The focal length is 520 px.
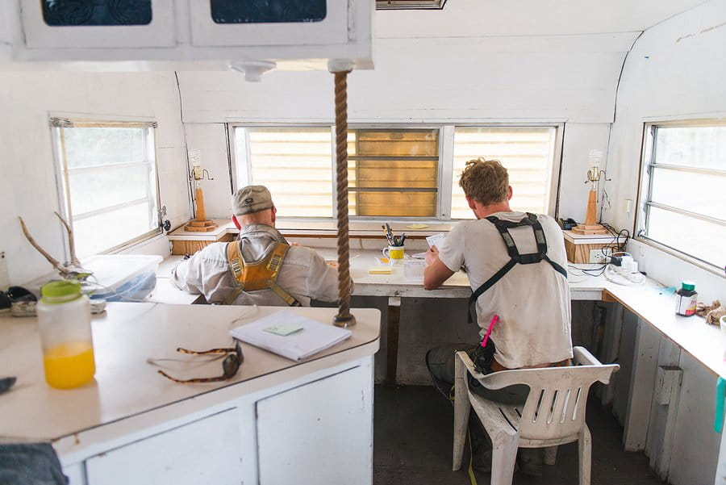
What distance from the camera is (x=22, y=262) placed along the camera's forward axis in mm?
2109

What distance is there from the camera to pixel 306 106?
3592 mm

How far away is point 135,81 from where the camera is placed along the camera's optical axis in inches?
117

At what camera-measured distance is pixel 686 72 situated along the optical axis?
2670 millimetres

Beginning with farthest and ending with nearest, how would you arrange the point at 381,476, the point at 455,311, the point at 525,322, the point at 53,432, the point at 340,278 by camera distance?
the point at 455,311 > the point at 381,476 > the point at 525,322 > the point at 340,278 > the point at 53,432

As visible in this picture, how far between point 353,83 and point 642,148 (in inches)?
73.3

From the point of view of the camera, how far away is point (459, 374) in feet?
8.13

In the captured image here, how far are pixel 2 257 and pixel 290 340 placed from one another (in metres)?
1.36

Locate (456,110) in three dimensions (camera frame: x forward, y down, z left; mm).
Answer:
(3518, -893, -638)

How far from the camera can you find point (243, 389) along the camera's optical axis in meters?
1.20

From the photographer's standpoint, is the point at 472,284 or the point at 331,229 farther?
the point at 331,229

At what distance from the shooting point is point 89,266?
7.82 feet

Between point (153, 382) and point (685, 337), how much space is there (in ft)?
6.81

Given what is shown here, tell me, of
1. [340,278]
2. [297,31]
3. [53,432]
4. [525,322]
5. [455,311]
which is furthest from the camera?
[455,311]

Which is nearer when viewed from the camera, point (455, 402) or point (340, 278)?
point (340, 278)

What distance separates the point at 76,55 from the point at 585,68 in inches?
121

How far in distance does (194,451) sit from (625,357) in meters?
2.80

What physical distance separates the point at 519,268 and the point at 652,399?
1239 millimetres

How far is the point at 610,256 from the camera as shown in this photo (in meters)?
3.27

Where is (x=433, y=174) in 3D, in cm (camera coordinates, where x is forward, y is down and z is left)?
(369, -48, -50)

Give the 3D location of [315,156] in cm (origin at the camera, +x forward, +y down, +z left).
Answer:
(376, -63, 35)

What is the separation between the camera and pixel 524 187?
370cm

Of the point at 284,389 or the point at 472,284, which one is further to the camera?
the point at 472,284
